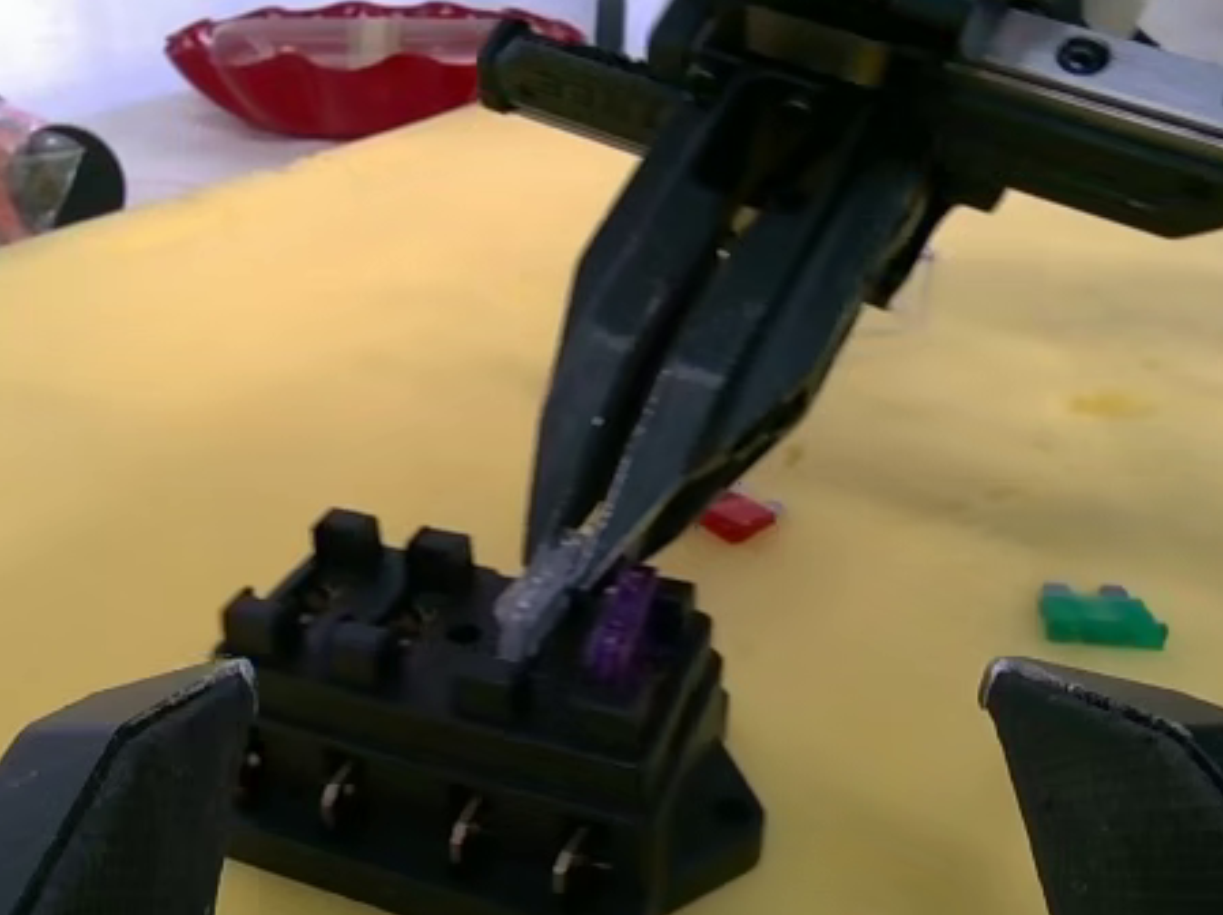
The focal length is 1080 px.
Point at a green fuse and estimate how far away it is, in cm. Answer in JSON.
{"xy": [1099, 616], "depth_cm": 18.2}
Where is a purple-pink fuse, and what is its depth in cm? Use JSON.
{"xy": [622, 622], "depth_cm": 13.2}
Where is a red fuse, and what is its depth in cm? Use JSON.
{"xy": [739, 518], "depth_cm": 21.3}
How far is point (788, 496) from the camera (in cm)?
22.7
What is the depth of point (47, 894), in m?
0.063
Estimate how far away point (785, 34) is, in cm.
14.6
